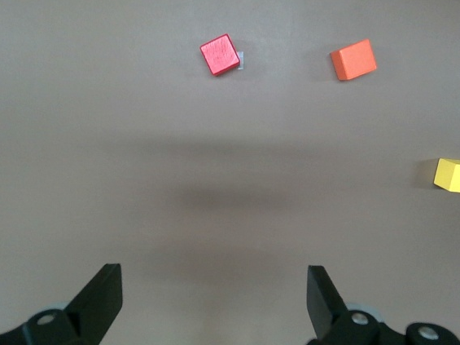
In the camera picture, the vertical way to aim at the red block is up.
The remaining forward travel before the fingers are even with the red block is 34.7 centimetres.
